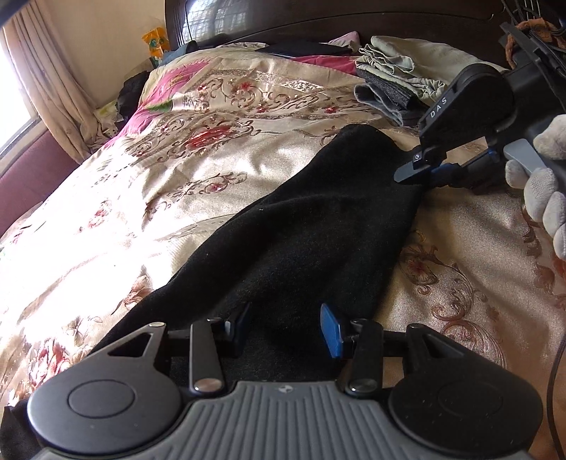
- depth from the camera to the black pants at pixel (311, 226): 0.199m
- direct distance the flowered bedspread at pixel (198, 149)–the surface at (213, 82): 0.245m
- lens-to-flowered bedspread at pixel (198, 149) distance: 0.425m
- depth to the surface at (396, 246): 0.177m
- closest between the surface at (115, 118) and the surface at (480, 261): the surface at (480, 261)
